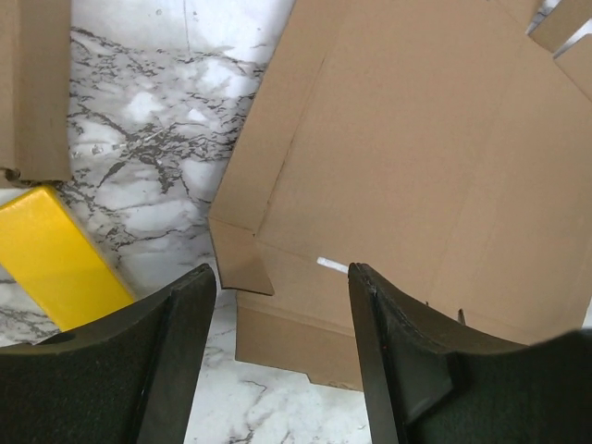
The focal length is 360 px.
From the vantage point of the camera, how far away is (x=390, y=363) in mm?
86

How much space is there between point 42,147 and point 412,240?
19.9 cm

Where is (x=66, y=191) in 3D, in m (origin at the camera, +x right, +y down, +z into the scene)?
(-0.099, -0.015, 0.152)

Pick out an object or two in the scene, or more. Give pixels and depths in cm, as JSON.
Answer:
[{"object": "yellow block", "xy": [58, 258], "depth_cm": 14.2}]

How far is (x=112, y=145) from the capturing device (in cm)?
15.7

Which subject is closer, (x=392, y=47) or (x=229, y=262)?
(x=229, y=262)

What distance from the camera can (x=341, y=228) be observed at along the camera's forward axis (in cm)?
21.1

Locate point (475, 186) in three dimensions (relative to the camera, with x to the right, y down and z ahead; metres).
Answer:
(0.123, -0.028, 0.251)

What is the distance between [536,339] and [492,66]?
0.741 feet

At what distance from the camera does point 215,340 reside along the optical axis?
0.189 meters

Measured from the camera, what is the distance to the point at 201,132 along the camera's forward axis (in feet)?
0.563

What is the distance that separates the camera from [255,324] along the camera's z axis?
182 mm

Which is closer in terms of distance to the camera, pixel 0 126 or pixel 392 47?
pixel 0 126

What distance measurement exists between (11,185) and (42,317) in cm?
7.8

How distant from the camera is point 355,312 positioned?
0.437 ft

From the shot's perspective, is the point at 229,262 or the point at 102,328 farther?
the point at 229,262

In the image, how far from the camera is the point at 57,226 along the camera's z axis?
141 mm

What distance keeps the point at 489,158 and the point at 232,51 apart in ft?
0.617
